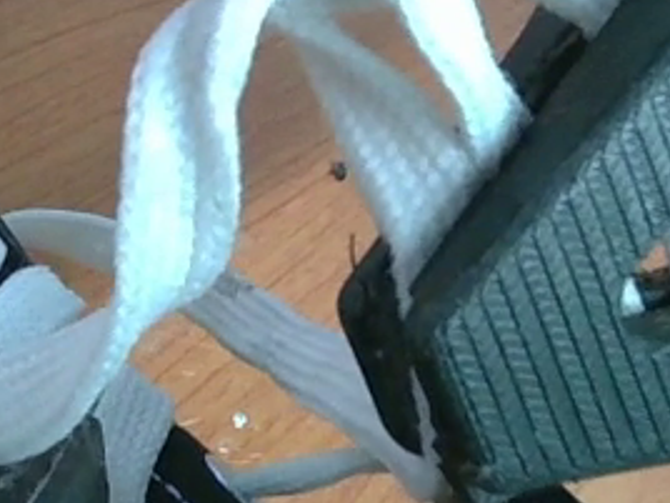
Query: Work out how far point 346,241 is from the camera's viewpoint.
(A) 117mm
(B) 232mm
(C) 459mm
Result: B
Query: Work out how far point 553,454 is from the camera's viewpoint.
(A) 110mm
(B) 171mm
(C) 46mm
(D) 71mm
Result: D
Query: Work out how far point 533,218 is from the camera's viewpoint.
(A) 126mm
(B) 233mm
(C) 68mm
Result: C
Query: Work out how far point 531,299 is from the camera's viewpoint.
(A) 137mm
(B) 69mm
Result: B
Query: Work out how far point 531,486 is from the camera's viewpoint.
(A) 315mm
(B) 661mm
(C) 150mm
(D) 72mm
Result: D
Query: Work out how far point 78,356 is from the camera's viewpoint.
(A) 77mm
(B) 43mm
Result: A
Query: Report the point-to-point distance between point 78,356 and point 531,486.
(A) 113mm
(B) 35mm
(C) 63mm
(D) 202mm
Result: B
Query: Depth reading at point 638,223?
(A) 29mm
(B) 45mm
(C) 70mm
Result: C
